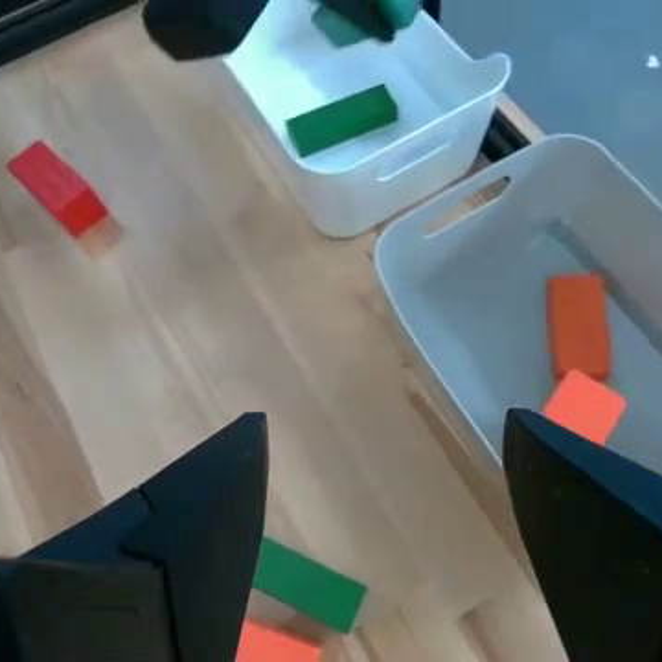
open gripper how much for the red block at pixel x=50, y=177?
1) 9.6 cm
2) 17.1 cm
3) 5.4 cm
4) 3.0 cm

4

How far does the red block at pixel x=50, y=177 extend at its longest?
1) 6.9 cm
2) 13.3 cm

1

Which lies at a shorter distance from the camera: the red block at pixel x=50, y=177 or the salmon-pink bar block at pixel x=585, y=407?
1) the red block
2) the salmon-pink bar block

2

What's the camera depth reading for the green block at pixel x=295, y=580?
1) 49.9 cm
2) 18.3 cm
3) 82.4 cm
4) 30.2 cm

4

